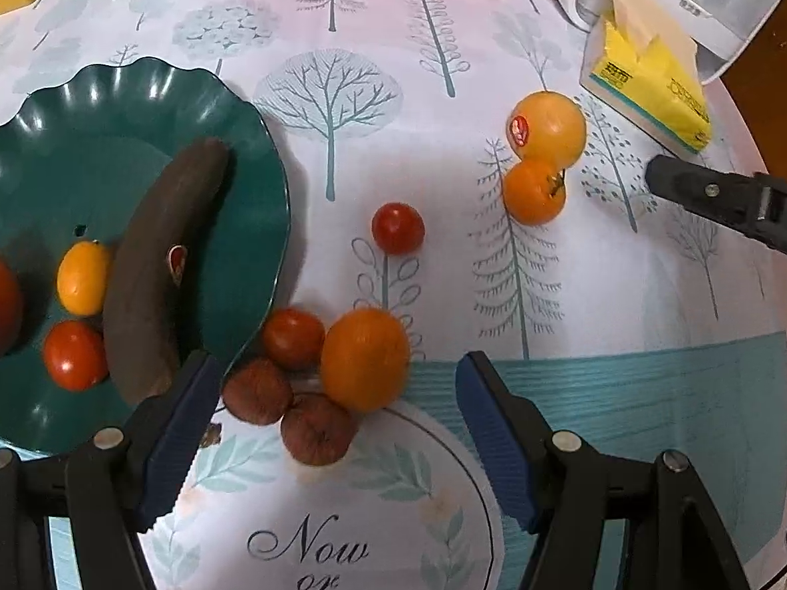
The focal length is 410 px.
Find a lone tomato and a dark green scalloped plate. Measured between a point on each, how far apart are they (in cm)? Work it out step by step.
Lone tomato: at (398, 228), depth ≈ 20.4 cm
Dark green scalloped plate: at (2, 174), depth ≈ 21.0 cm
Difference across the image ≈ 26.4 cm
Depth difference = 21.0 - 20.4 = 0.6 cm
Total distance = √(difference across the image² + depth difference²) = √(26.4² + 0.6²) = 26.4 cm
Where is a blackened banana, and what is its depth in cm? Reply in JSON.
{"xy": [162, 268], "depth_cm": 17.5}
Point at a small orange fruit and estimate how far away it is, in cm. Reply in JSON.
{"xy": [82, 279], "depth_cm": 16.8}
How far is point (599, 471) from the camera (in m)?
0.062
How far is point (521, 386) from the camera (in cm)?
19.8
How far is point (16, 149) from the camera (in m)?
0.215
